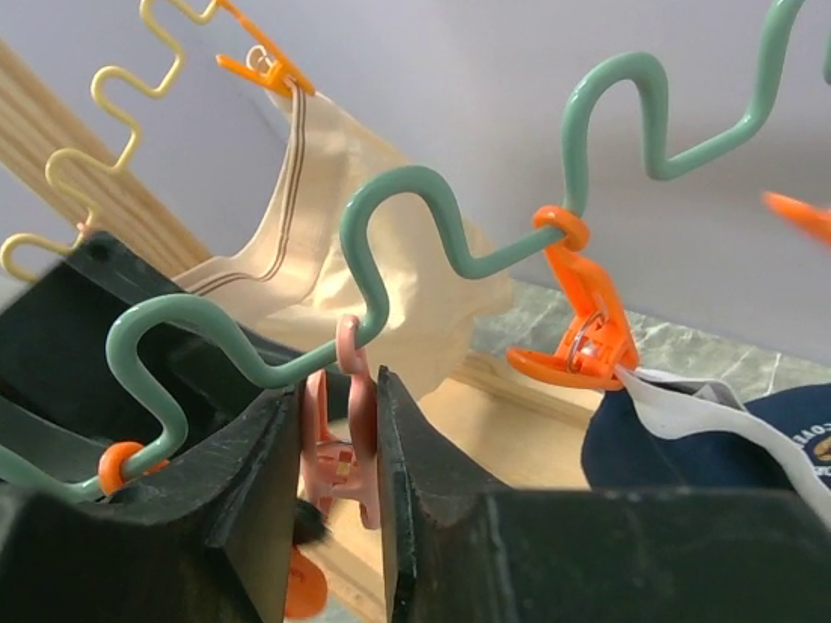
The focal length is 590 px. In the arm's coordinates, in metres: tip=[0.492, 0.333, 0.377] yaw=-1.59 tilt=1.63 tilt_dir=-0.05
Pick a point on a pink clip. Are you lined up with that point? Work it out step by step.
Pink clip: pixel (358, 439)
Spot straight below the gripper: (339, 386)
Gap right in the image ≈ 0.003 m
Gap up in the image ≈ -0.014 m
Image right, in the arm's axes = (cos(yaw), sin(yaw)) = (cos(-1.59), sin(-1.59)) = (-0.019, -1.000)
Image up, in the arm's axes = (-sin(yaw), cos(yaw)) = (1.000, -0.019)
Move = gap right · image right + gap up · image up = 0.003 · (-0.019, -1.000) + (-0.014) · (1.000, -0.019) = (-0.014, -0.003) m
Target = tip + move = (0.492, 0.333) + (-0.014, -0.003) = (0.478, 0.330) m
Distance to move = √((-0.014)² + (-0.003)²) = 0.014 m
Lined up (within 0.02 m)? 0.014 < 0.02, so yes
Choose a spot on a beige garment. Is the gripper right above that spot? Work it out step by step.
Beige garment: pixel (317, 240)
Spot straight below the gripper: (339, 386)
Gap right in the image ≈ -0.074 m
Gap up in the image ≈ 0.188 m
Image right, in the arm's axes = (cos(yaw), sin(yaw)) = (cos(-1.59), sin(-1.59)) = (-0.019, -1.000)
Image up, in the arm's axes = (-sin(yaw), cos(yaw)) = (1.000, -0.019)
Move = gap right · image right + gap up · image up = -0.074 · (-0.019, -1.000) + 0.188 · (1.000, -0.019) = (0.189, 0.070) m
Target = tip + move = (0.492, 0.333) + (0.189, 0.070) = (0.681, 0.403) m
Distance to move = √(0.189² + 0.070²) = 0.202 m
Lined up (within 0.02 m)? 0.202 ≥ 0.02, so no
